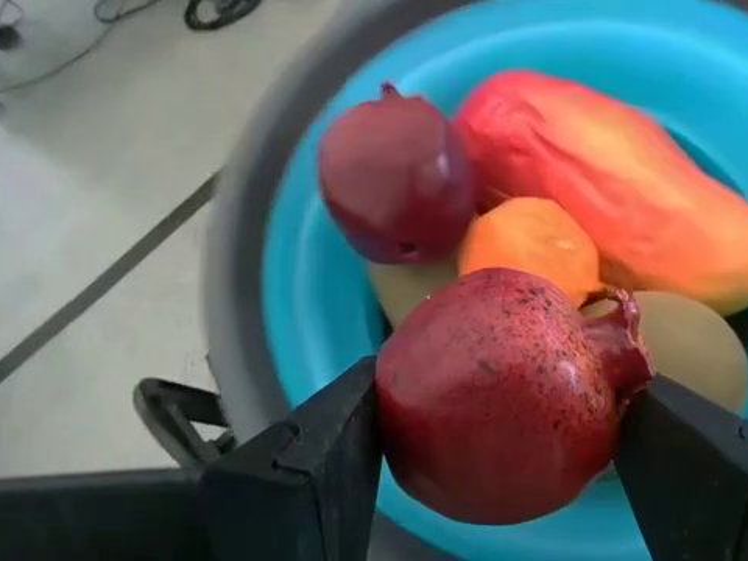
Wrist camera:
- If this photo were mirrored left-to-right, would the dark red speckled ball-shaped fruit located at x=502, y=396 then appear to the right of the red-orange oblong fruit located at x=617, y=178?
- yes
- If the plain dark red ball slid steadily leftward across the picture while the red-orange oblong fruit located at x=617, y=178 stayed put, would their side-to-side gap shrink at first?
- no
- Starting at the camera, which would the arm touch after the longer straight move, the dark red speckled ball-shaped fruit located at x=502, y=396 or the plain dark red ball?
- the plain dark red ball
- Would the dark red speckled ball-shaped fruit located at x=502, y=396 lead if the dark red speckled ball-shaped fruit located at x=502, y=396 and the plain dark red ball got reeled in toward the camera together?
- yes
